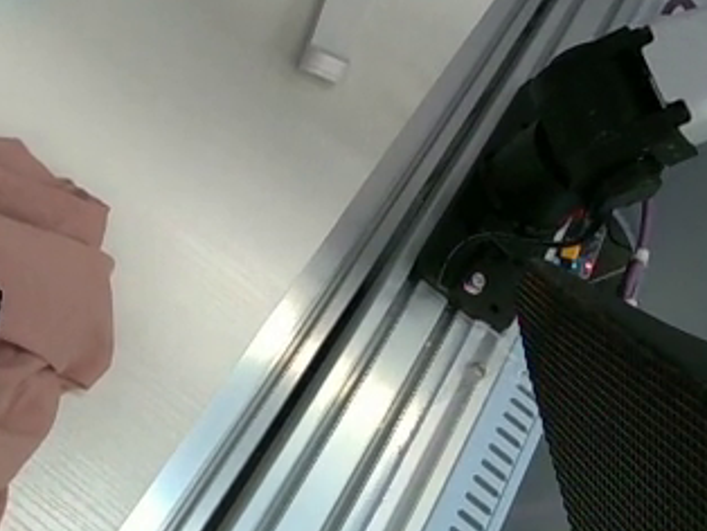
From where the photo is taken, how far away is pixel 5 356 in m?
0.383

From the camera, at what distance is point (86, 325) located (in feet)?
1.347

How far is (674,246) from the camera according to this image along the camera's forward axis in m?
0.660

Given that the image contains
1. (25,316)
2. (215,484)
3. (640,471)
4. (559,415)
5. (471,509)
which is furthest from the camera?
(471,509)

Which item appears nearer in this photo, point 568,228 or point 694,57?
point 694,57

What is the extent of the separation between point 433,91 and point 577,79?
0.139m

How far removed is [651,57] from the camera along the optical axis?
0.478 m

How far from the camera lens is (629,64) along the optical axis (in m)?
0.484

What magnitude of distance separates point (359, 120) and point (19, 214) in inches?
9.63

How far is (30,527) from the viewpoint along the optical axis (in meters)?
0.405

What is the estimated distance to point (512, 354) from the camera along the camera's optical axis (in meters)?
0.560

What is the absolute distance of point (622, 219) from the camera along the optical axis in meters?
0.644

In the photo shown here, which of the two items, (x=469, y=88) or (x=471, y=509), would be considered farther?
(x=469, y=88)

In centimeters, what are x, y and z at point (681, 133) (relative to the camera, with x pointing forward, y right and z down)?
(47.4, 17.2, -7.0)

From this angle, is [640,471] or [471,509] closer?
[640,471]

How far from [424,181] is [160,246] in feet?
0.622

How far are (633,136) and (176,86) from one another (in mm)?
263

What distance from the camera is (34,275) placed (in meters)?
0.395

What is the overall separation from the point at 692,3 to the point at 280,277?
19.71 inches

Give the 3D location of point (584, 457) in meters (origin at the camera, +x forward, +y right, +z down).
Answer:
(0.129, 0.032, 0.026)

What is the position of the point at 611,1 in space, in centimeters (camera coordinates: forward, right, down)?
(73.6, 21.5, -22.2)

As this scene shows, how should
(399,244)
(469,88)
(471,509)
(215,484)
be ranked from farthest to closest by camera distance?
(469,88) → (399,244) → (471,509) → (215,484)

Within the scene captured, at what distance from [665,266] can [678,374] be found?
57.8 cm
